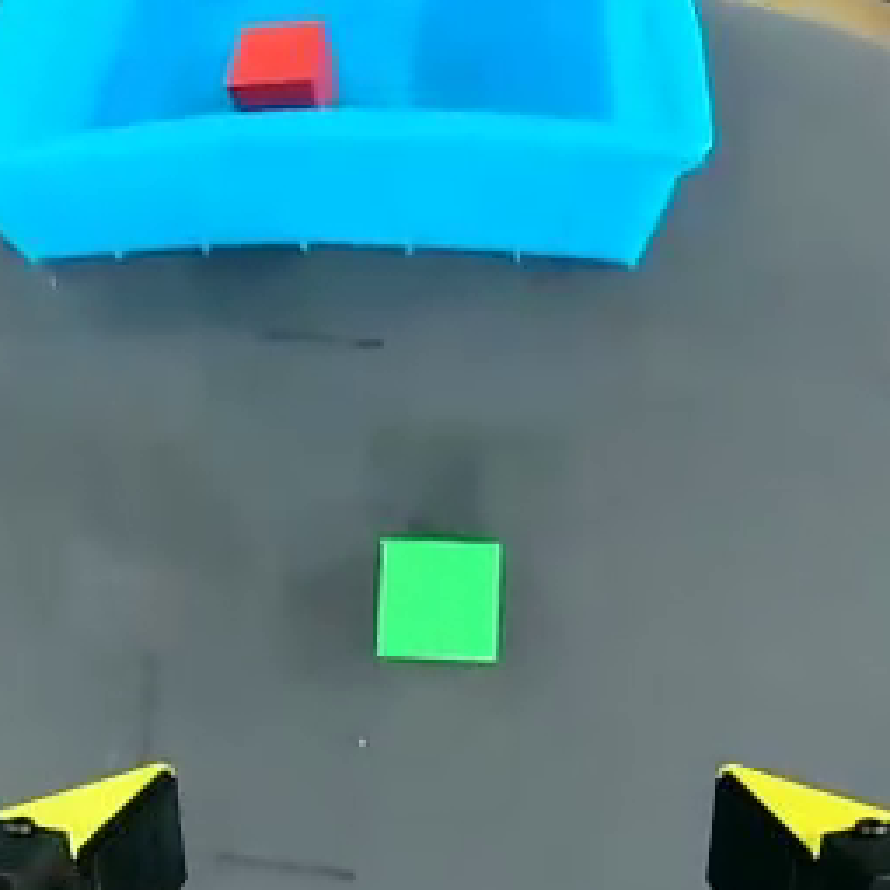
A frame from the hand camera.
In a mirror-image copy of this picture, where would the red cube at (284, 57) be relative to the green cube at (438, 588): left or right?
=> right
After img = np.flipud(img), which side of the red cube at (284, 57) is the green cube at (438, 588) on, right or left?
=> right
